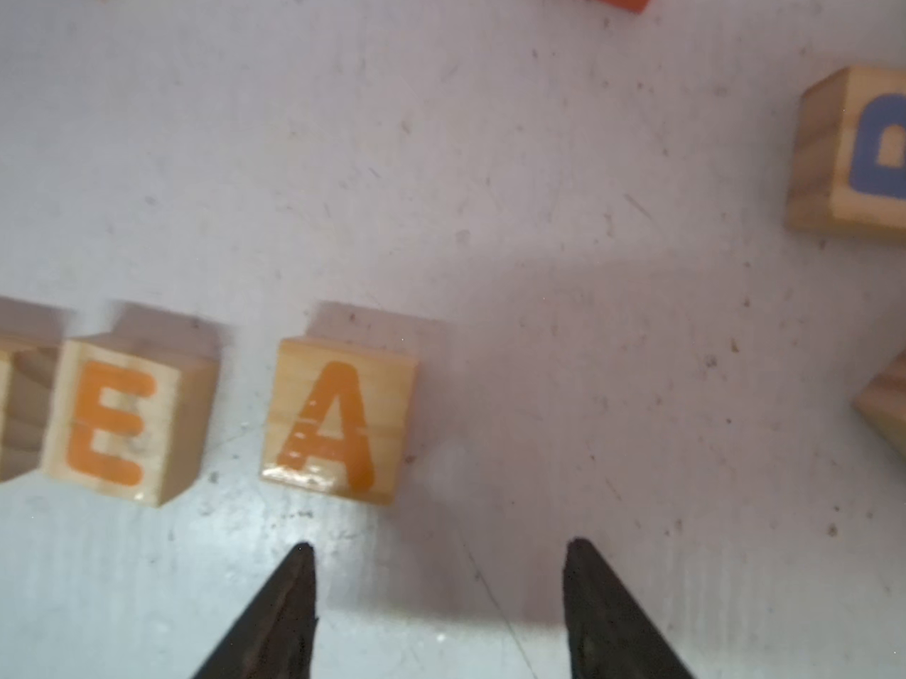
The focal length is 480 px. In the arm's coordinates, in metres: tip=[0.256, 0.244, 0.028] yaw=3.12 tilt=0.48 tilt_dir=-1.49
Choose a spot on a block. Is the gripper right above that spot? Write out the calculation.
Block: at (897, 135)
Going straight down, the gripper lands at: (457, 520)
Offset right in the picture ≈ 0.089 m
Offset up in the picture ≈ 0.082 m
Picture right, in the arm's axes = (cos(yaw), sin(yaw)) = (cos(3.12), sin(3.12)) = (-1.000, 0.022)
Picture up, in the arm's axes = (-sin(yaw), cos(yaw)) = (-0.022, -1.000)
Move = offset right × picture right + offset up × picture up = 0.089 × (-1.000, 0.022) + 0.082 × (-0.022, -1.000) = (-0.091, -0.080) m
New position = tip + move = (0.256, 0.244) + (-0.091, -0.080) = (0.165, 0.164) m
Distance to move = √((-0.091)² + (-0.080)²) = 0.121 m
Lined up (within 0.02 m)? 0.121 ≥ 0.02, so no
